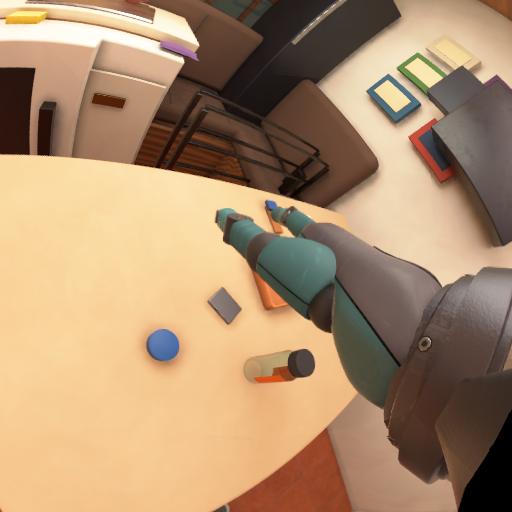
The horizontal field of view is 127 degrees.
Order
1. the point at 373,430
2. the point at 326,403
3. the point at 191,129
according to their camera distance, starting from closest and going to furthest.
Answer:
the point at 326,403, the point at 191,129, the point at 373,430

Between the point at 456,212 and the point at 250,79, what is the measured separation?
56.79 inches

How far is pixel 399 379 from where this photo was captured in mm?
44

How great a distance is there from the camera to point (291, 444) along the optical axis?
36.0 cm

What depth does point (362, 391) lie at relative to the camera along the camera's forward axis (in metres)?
0.056

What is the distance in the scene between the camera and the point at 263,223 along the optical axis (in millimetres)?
624

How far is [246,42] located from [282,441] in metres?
1.985

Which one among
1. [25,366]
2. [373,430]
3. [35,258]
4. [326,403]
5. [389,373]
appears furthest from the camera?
[373,430]

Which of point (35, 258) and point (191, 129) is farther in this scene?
point (191, 129)

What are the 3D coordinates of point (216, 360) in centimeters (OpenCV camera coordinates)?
(-6.8, 17.9, 36.5)

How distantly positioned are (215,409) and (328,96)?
1774 millimetres

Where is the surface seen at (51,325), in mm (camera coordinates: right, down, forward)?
(-281, 95, 219)

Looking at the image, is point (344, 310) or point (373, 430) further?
point (373, 430)

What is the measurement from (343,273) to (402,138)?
1.362 m

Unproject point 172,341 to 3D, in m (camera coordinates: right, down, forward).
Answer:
(-0.124, 0.127, 0.312)

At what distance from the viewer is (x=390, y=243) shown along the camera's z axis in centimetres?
108.8

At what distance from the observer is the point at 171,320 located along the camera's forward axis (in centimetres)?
34.8

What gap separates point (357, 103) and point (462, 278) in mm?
1586

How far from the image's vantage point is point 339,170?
1.141m

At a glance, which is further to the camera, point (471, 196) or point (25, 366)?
point (471, 196)

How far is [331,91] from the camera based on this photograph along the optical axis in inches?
50.03

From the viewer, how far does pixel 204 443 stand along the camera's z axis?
0.275 metres

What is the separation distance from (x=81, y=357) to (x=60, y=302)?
0.083 metres
